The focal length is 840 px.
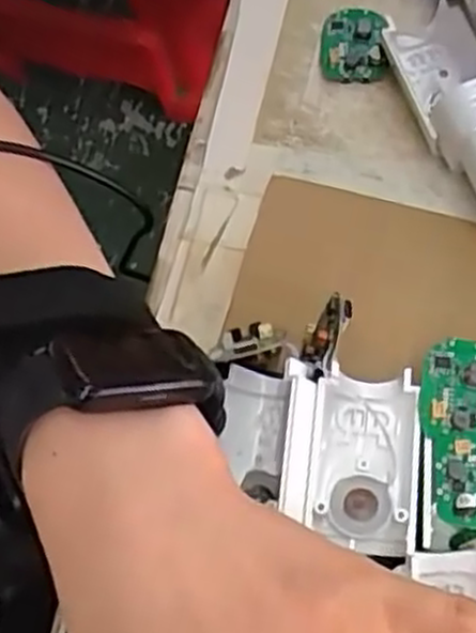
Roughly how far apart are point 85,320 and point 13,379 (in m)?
0.025

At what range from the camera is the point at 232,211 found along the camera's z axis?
13.06 inches

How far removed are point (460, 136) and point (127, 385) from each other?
0.154m

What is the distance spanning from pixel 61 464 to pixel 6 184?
10.8 centimetres

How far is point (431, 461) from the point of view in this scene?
0.867 ft

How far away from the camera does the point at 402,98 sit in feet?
1.096

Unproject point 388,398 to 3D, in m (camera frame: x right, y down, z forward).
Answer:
(0.052, 0.028, 0.287)

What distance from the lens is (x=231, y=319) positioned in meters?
0.315

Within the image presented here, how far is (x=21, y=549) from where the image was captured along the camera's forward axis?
0.263m

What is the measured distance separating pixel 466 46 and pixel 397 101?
0.116ft

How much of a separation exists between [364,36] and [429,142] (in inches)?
2.29

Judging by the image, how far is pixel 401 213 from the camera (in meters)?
0.319

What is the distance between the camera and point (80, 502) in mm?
222

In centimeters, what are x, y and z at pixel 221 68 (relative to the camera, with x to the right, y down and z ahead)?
(-0.6, -10.6, 35.0)

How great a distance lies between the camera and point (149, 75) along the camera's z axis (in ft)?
3.421

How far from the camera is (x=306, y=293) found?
314mm

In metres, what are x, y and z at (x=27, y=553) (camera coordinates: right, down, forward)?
(-0.062, 0.070, 0.265)
